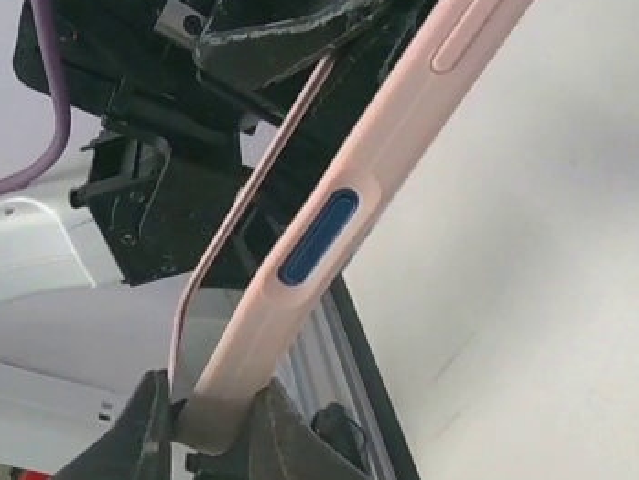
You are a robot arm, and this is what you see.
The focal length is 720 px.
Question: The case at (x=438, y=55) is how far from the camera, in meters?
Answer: The camera is 0.119 meters from the case at (x=438, y=55).

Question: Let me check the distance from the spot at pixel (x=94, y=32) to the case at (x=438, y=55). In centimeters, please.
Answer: Around 20.2 centimeters.

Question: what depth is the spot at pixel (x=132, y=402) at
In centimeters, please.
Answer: 11.9 centimeters, roughly.

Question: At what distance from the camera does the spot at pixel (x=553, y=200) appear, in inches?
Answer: Roughly 19.7 inches from the viewpoint.

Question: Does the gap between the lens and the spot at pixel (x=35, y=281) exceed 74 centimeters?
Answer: no

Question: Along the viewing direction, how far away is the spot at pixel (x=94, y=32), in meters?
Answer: It's 0.281 meters away.

